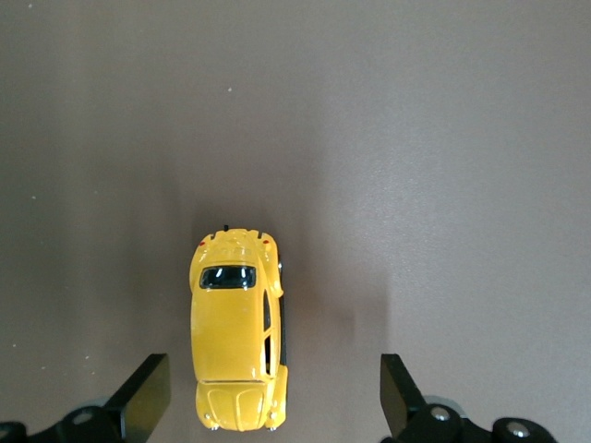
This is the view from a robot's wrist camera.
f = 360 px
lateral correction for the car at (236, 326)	left
